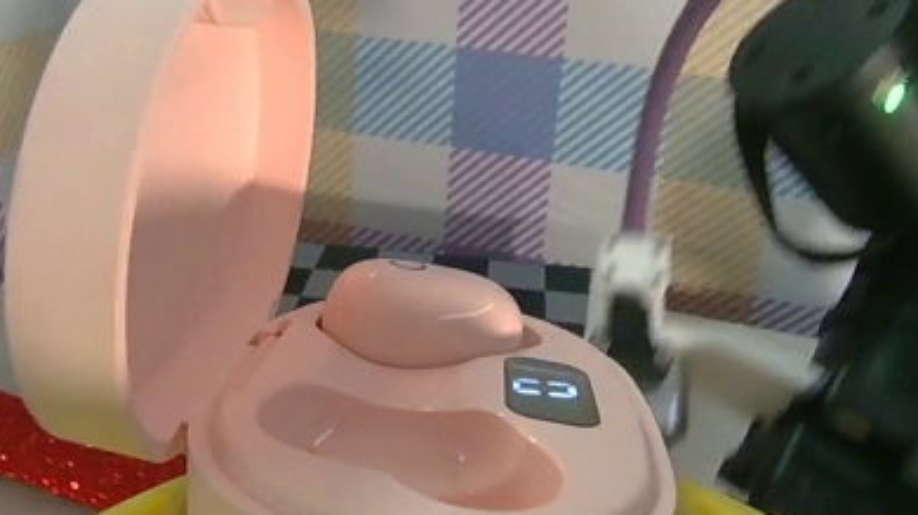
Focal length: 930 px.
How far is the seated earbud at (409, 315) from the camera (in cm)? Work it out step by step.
True size ≈ 1.9 cm
Endpoints: (325, 302), (523, 334)
Apparent size = sqrt((523 - 325)^2 + (334 - 302)^2) = 201 px
Depth = focal length * true size / apparent size = 930 * 1.9 / 201 = 8.8 cm
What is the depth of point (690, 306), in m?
0.77
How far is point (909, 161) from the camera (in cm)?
24.8
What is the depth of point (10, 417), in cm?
47.6
